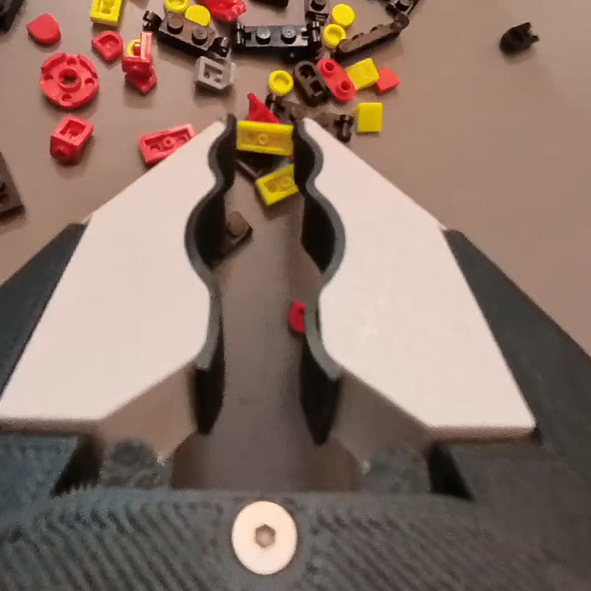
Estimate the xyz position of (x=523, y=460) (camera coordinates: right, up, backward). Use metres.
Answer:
(0.025, -0.017, -0.068)

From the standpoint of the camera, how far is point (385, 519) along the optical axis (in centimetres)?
5.8

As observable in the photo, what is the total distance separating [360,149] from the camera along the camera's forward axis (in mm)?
165

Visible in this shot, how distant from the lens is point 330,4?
0.545ft

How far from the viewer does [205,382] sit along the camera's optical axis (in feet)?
0.25

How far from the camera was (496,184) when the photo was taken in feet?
0.58

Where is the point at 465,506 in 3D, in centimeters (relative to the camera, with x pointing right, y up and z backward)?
(1.6, -1.9, -6.0)

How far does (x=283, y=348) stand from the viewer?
0.512ft

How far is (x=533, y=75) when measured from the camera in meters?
0.18

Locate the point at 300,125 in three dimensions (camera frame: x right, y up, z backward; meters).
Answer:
(0.001, 0.042, -0.121)

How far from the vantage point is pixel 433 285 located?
0.09 metres

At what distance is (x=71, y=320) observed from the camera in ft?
0.26
